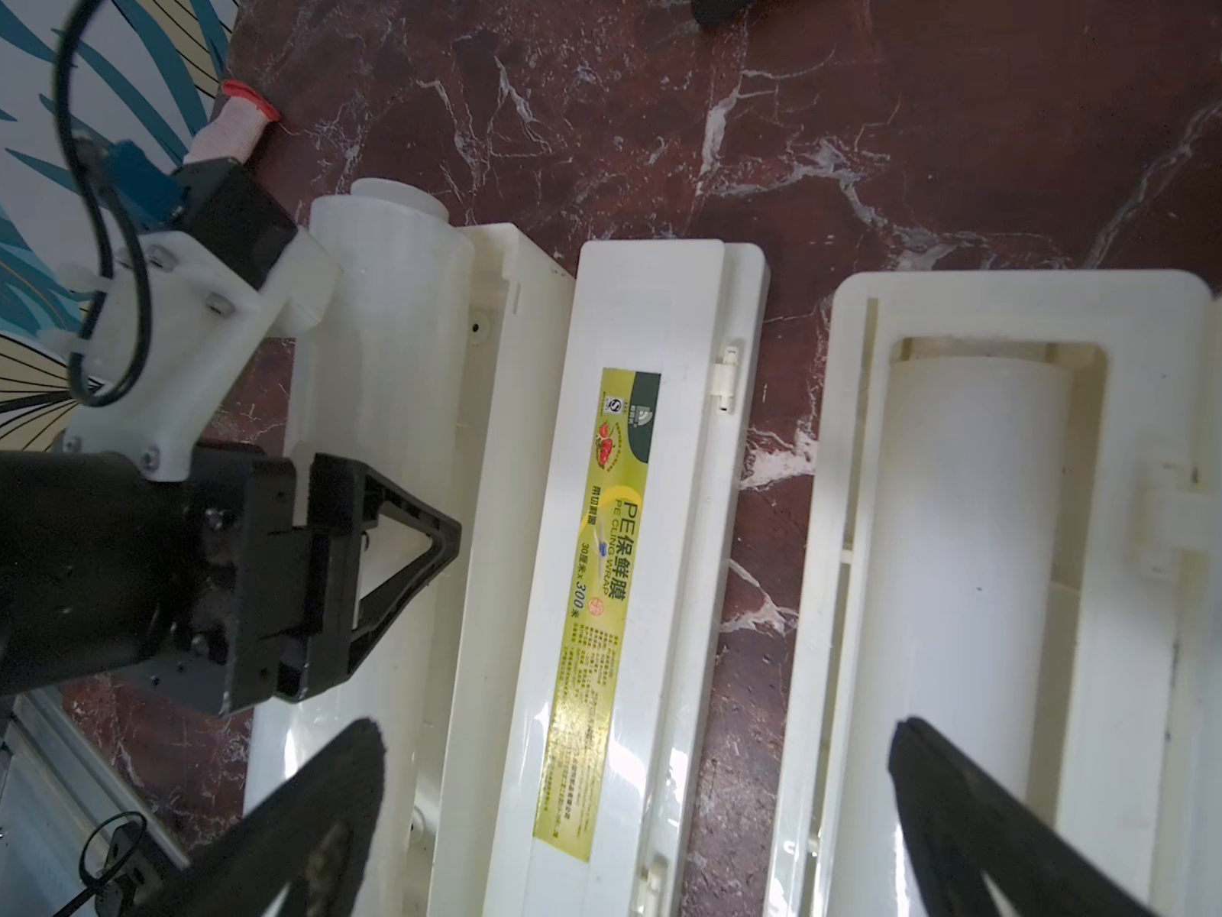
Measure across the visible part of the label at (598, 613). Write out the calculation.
Actual size ≈ 3.0 cm
Opposite edges: (566, 609), (626, 618)
Size in the image = √((626 - 566)² + (618 - 609)²) = 61 px
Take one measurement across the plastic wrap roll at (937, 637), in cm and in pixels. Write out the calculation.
Actual size ≈ 5.3 cm
Opposite edges: (862, 630), (1040, 648)
Size in the image = √((1040 - 862)² + (648 - 630)²) = 179 px
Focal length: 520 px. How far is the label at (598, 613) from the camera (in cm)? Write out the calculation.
Distance = focal length × actual size / size in the image = 520 × 3.0 / 61 = 25.6 cm
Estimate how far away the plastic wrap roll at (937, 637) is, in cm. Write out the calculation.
Distance = focal length × actual size / size in the image = 520 × 5.3 / 179 = 15.4 cm
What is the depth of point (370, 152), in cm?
36.8
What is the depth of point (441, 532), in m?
0.22
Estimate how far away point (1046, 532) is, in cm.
15.7
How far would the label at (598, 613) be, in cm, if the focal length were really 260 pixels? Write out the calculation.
Distance = focal length × actual size / size in the image = 260 × 3.0 / 61 = 12.8 cm
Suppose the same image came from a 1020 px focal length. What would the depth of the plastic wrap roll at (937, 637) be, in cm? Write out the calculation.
Distance = focal length × actual size / size in the image = 1020 × 5.3 / 179 = 30.2 cm
